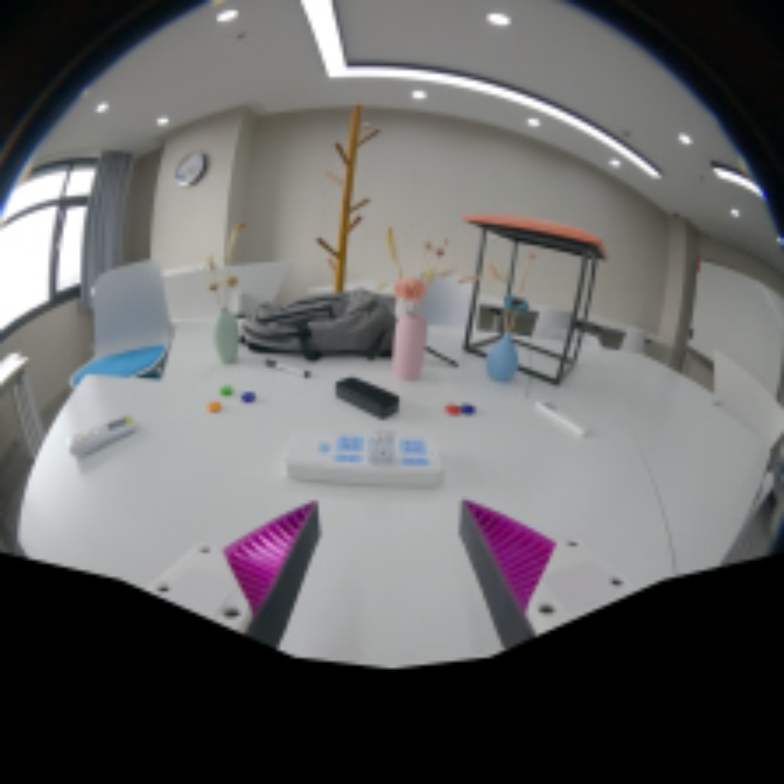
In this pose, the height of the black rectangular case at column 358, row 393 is 1.2 inches.
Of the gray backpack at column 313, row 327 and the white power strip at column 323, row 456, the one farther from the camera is the gray backpack.
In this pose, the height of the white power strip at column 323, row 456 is 1.4 inches.
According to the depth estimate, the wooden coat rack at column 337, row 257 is 50.9 inches from the camera.
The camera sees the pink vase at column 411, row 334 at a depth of 27.6 inches.
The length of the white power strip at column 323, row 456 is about 8.1 inches.
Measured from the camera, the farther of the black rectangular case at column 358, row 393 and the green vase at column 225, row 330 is the green vase.
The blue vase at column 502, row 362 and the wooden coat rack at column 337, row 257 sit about 36.3 inches from each other.
